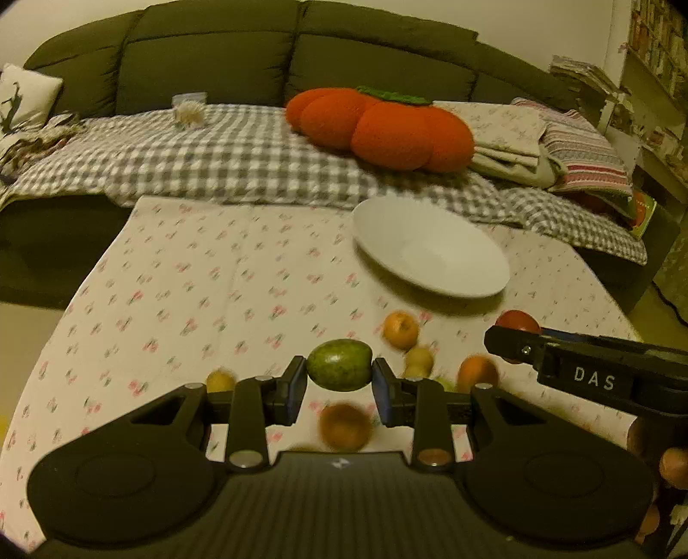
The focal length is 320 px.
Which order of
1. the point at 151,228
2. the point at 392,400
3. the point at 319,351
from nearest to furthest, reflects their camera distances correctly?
the point at 392,400 → the point at 319,351 → the point at 151,228

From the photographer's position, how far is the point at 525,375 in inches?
11.25

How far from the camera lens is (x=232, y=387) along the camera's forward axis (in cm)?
22.1

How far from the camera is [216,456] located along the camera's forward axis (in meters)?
0.192

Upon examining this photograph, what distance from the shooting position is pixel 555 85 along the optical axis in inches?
34.04

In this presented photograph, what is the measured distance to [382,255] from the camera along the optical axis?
364mm

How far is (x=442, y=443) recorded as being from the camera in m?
0.066

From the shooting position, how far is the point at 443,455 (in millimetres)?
62

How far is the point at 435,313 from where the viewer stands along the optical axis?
33.9 cm

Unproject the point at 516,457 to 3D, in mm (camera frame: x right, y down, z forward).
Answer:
(38, 37, 55)

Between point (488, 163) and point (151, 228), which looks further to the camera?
point (488, 163)

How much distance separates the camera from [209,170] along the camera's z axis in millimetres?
434

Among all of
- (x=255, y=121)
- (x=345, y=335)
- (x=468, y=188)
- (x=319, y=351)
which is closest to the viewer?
(x=319, y=351)

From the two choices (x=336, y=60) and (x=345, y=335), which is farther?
(x=336, y=60)

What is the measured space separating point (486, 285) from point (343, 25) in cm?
92.5

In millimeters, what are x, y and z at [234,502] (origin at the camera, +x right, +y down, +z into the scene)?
(-19, 38, 46)

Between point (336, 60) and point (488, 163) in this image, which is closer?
point (488, 163)

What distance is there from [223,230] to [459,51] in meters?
0.972

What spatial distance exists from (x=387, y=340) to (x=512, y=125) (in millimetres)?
711

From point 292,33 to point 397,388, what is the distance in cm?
105.8

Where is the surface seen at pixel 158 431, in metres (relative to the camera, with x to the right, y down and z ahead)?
(-0.044, 0.034, 0.063)

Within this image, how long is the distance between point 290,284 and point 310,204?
0.172m

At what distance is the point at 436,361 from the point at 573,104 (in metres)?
1.344
